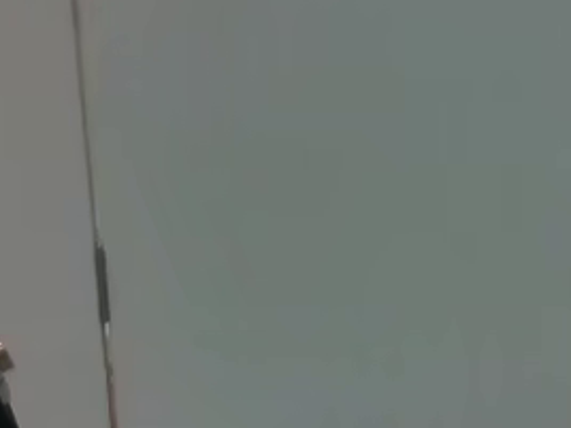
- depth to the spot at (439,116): 28 inches
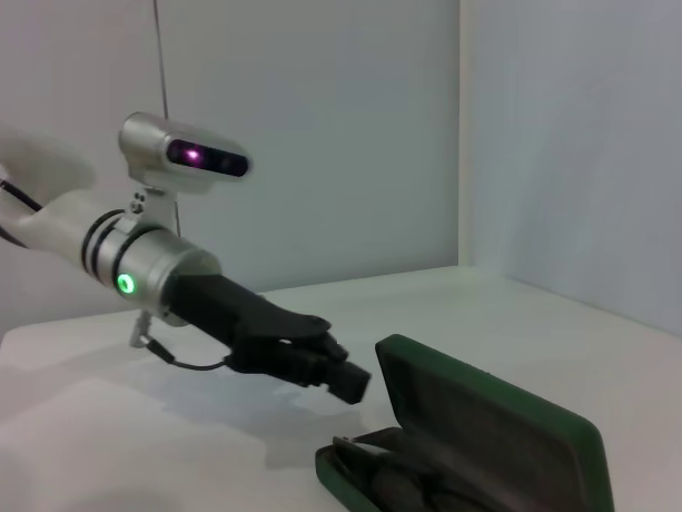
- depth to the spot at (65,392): 22 inches
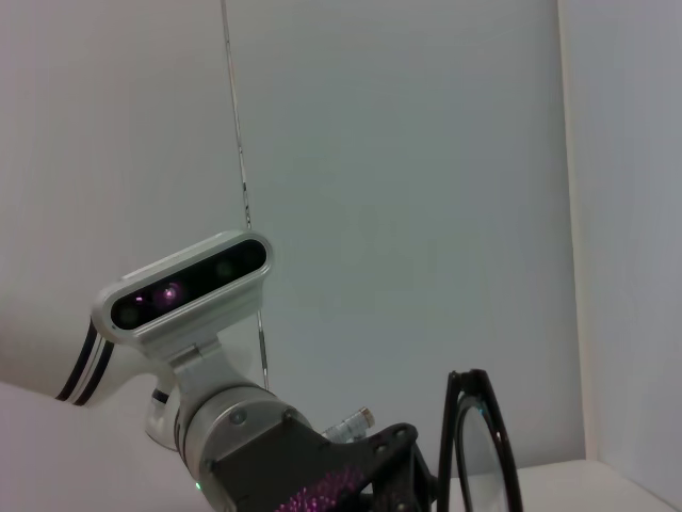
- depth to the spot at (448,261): 29 inches
